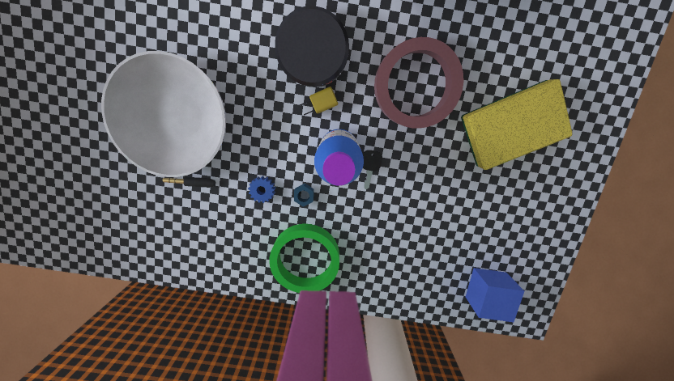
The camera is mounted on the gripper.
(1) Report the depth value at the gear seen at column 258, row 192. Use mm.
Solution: 441mm
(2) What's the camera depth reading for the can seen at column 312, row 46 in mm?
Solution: 369mm
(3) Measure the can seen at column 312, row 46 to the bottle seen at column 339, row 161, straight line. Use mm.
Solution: 156mm
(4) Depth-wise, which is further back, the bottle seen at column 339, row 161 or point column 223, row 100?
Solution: point column 223, row 100
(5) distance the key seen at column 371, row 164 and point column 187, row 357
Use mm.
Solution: 592mm
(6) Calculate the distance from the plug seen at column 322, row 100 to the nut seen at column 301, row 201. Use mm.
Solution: 135mm
